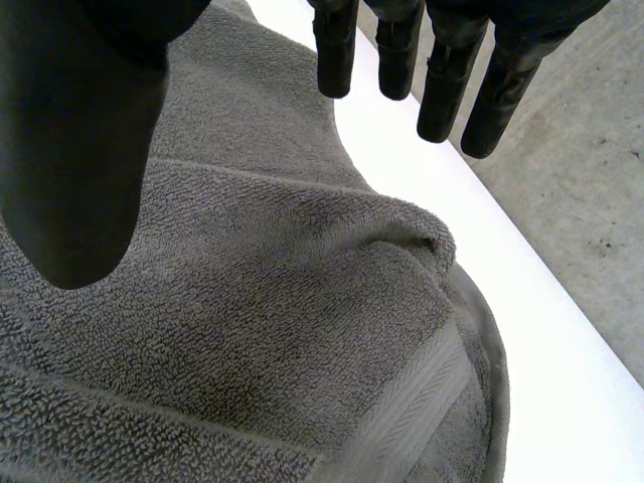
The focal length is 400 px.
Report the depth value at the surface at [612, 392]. About 44 centimetres
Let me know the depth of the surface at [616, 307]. About 52 centimetres
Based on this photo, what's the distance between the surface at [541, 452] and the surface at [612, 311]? About 31 centimetres
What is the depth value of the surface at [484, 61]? About 61 centimetres
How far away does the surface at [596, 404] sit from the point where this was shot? About 41 centimetres
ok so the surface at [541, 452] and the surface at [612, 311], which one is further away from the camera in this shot The surface at [612, 311]
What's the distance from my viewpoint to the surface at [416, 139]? About 57 centimetres
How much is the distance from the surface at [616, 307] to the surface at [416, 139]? About 35 centimetres
